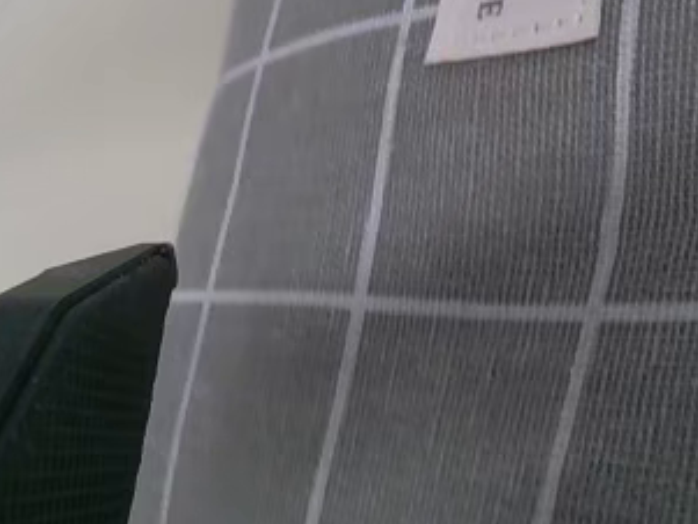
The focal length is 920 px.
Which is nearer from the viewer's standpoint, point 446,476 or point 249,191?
point 446,476

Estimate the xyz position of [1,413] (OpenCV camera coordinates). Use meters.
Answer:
(-0.024, 0.011, 0.067)

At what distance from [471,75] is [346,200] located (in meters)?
0.023

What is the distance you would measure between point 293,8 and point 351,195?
40mm

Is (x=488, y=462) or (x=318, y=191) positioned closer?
(x=488, y=462)

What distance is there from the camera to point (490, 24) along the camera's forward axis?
10.6cm

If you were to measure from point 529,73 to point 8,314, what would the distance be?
0.194 ft

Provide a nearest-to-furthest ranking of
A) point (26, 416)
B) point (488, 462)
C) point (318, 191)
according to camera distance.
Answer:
point (26, 416)
point (488, 462)
point (318, 191)

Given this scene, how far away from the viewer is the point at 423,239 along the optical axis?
0.106 metres

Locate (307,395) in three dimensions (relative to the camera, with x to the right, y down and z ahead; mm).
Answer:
(-5, 16, 114)

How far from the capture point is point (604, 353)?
0.087 metres

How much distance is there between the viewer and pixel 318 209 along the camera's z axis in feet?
0.397

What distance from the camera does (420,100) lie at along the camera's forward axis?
0.365ft

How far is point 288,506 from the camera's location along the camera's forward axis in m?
0.112

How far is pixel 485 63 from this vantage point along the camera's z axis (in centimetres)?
10.5

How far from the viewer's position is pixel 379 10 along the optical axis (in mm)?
122

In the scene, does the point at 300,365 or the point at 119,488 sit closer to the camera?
the point at 119,488

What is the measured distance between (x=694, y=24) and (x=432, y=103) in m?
0.032

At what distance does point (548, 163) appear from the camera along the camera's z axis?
0.320 ft

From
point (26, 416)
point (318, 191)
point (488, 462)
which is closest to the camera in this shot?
point (26, 416)

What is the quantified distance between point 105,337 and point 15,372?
0.046 feet

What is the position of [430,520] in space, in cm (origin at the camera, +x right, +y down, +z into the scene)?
(0.8, 2.6, 9.5)
